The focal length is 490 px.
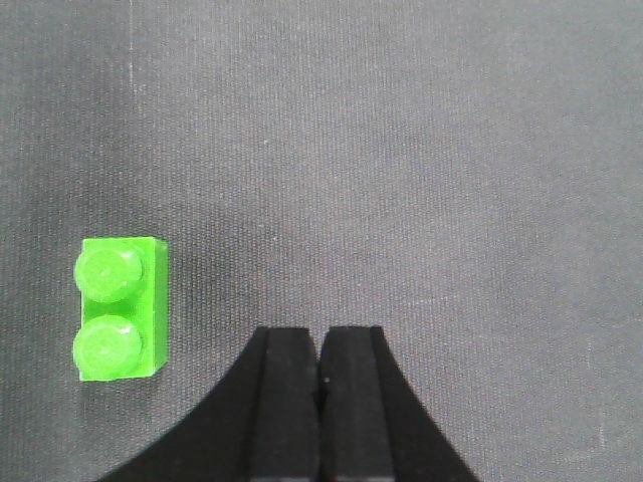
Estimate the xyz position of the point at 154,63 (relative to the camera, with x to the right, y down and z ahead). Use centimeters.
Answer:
(-8.3, -8.3, 26.6)

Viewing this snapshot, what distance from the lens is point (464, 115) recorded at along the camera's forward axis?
0.936 feet

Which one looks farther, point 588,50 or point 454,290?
point 588,50

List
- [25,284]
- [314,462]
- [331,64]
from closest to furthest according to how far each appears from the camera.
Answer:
[314,462]
[25,284]
[331,64]

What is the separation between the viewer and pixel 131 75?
0.867 feet

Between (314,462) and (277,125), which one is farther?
(277,125)

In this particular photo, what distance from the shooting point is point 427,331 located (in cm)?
26.3

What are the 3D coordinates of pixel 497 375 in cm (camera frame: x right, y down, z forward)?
(9.9, 8.3, 26.4)

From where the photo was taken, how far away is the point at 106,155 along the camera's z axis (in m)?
0.259

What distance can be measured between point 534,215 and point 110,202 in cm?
23.1

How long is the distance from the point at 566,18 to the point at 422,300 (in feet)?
0.639

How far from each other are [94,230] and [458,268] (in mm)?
193

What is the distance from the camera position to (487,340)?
0.266 metres

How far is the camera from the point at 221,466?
0.222ft

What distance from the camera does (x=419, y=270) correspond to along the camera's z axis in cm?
26.8

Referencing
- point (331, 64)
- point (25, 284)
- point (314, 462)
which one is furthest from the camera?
point (331, 64)

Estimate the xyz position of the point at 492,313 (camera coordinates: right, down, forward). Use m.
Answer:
(0.098, 0.051, 0.269)

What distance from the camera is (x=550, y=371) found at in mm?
268

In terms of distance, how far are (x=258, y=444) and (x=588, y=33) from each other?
1.068 feet

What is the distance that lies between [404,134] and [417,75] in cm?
3.6

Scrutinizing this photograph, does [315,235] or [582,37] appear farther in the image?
[582,37]

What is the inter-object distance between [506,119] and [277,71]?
0.134 meters

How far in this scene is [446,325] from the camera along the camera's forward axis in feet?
0.869
